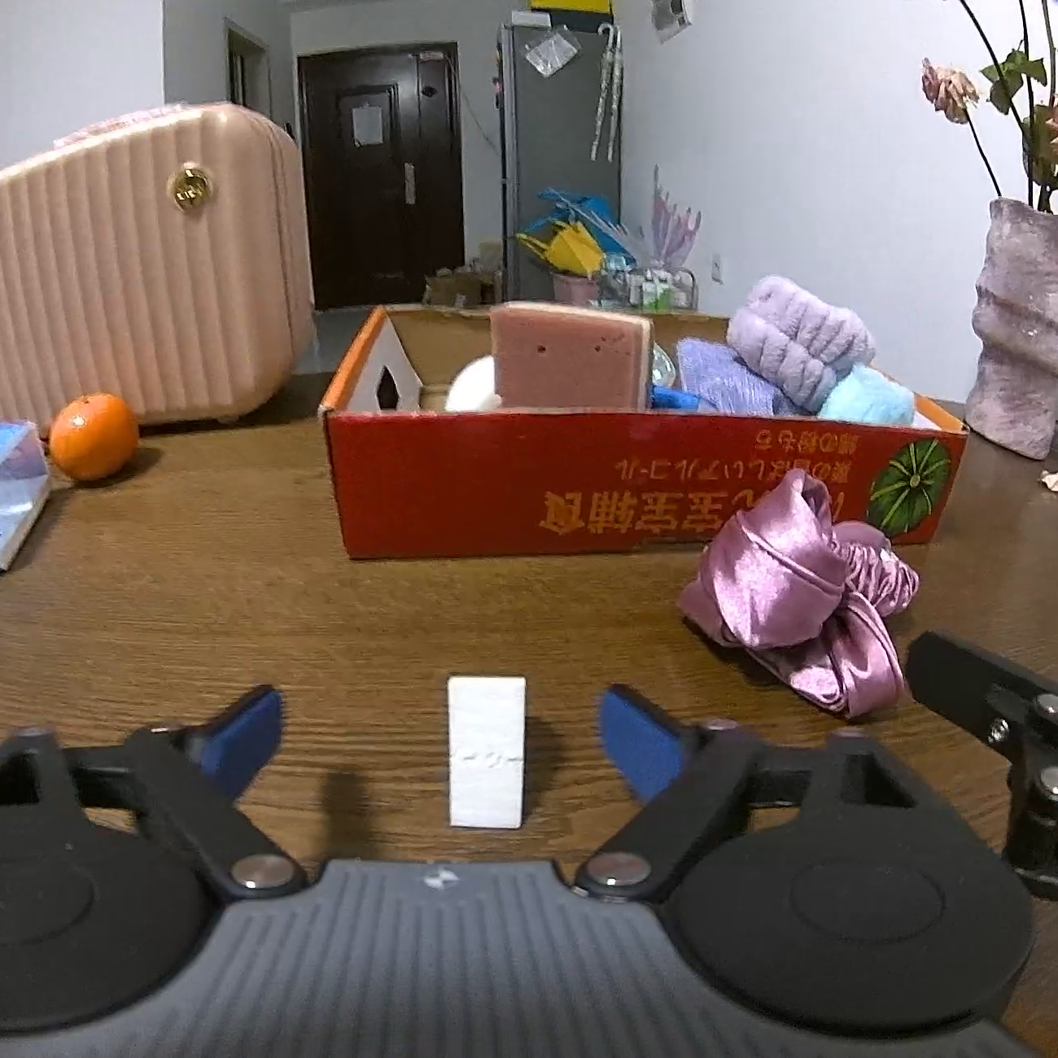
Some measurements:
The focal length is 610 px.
the lilac headband is the destination; in depth from the camera, the small white block at (486, 761) goes farther
To place the lilac headband at the box at (528, 487), the robot would have to move it horizontally to the left in the image.
In this shot, the vertical image direction of the small white block at (486, 761) with respect to the pink ribbed suitcase at (120, 269) is down.
In this photo, the way the pink sponge must go, left or right, to reach the lilac headband is right.
Looking at the image, the lilac headband is positioned relative to the small white block at (486, 761) in this vertical direction: up.
